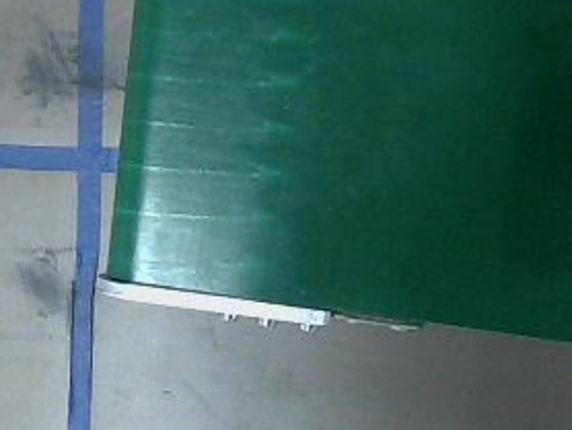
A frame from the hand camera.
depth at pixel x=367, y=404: 403 mm
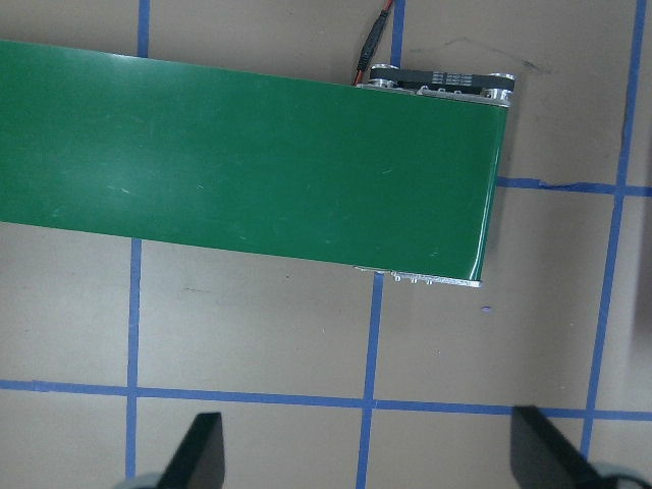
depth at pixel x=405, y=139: 401 mm
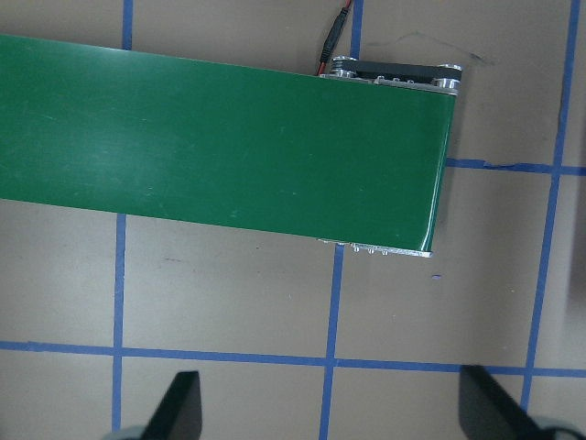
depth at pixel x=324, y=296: 485 mm
